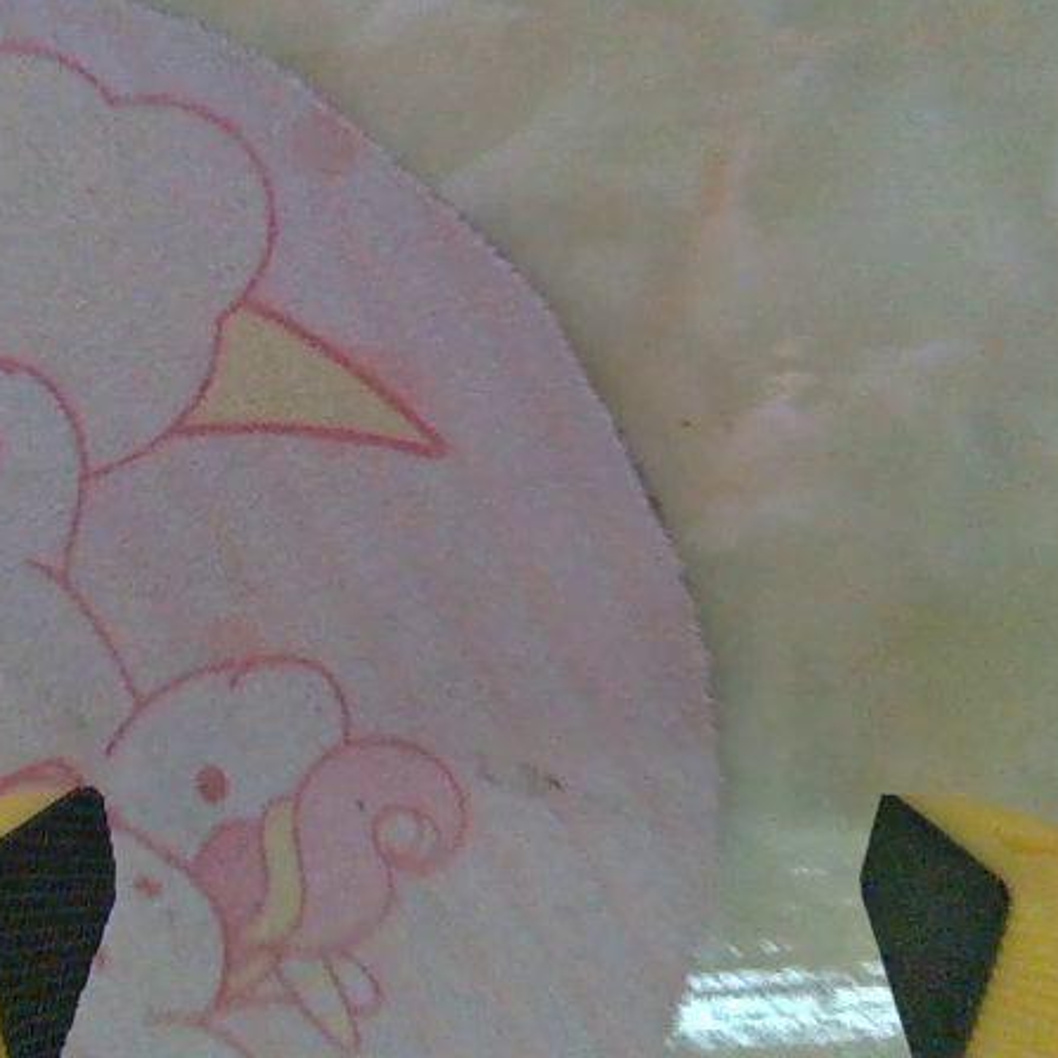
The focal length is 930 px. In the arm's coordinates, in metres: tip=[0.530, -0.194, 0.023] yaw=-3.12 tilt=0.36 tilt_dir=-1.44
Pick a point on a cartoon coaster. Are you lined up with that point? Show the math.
Cartoon coaster: at (166, 472)
Where the gripper would land: (485, 769)
Error right in the image ≈ -0.032 m
Error up in the image ≈ 0.031 m
Image right, in the arm's axes = (cos(yaw), sin(yaw)) = (cos(-3.12), sin(-3.12)) = (-1.000, -0.022)
Image up, in the arm's axes = (-sin(yaw), cos(yaw)) = (0.022, -1.000)
Move = error right × image right + error up × image up = -0.032 × (-1.000, -0.022) + 0.031 × (0.022, -1.000) = (0.033, -0.030) m
Target = tip + move = (0.530, -0.194) + (0.033, -0.030) = (0.563, -0.224) m
Distance to move = √(0.033² + (-0.030)²) = 0.045 m
Lined up (within 0.02 m)? 0.045 ≥ 0.02, so no
